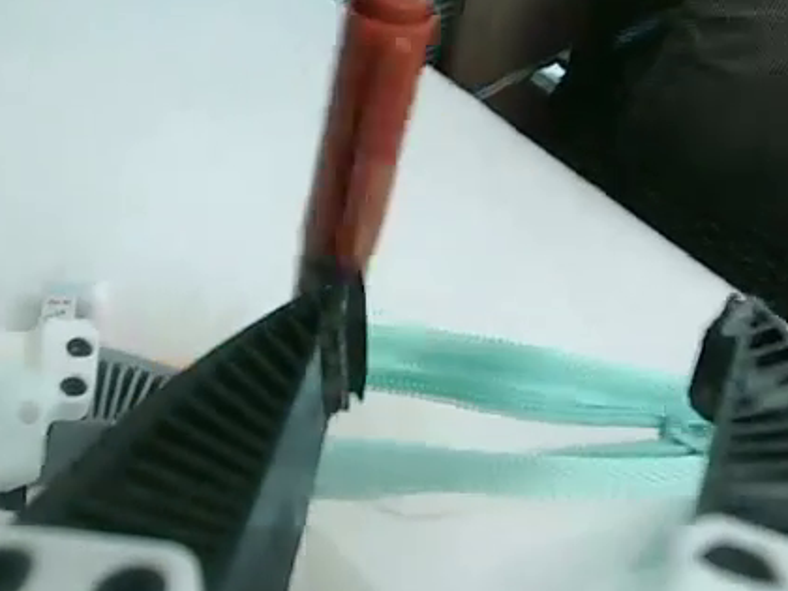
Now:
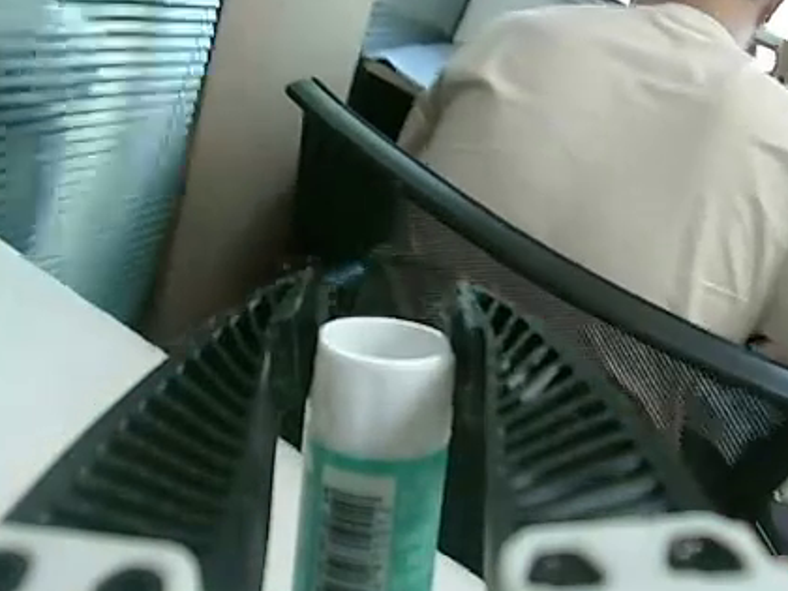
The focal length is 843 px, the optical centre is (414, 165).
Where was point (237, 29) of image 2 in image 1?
out of view
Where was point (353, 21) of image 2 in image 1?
out of view
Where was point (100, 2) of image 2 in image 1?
out of view
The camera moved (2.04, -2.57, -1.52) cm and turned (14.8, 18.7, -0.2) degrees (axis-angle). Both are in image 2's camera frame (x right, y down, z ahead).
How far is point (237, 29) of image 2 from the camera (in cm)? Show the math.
In image 1: out of view, so can't triangulate
Depth ≈ 116.8 cm
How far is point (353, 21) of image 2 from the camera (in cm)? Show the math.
In image 1: out of view, so can't triangulate
Depth ≈ 140.0 cm
